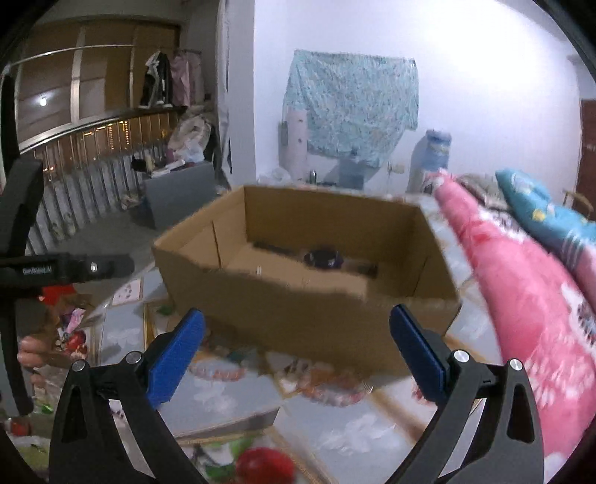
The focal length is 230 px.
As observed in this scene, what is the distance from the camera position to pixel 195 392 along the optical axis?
188 mm

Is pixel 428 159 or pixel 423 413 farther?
pixel 428 159

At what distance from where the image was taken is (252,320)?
21.9cm

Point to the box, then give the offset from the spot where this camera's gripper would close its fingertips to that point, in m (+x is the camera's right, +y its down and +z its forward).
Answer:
(298, 309), offset (0.001, 0.016, 0.058)

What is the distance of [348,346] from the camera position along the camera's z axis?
19.8 centimetres

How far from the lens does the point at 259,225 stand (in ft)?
1.376

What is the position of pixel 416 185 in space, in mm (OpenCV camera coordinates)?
(1178, -594, 1942)

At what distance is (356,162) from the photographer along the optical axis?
207.7cm

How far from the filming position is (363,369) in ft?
0.704

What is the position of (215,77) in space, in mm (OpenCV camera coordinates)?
(-705, -1507, 1538)

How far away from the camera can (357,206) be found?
34.7 centimetres

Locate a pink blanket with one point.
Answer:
[521, 298]

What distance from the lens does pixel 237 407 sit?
0.586 feet

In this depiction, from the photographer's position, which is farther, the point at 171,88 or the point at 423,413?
the point at 171,88

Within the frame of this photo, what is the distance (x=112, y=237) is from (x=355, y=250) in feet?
6.265

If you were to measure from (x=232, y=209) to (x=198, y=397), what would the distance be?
0.286 meters

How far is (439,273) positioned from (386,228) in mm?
161

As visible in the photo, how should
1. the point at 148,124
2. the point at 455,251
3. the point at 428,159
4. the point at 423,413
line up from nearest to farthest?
the point at 423,413 < the point at 455,251 < the point at 428,159 < the point at 148,124

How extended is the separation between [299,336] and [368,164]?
219.6 cm
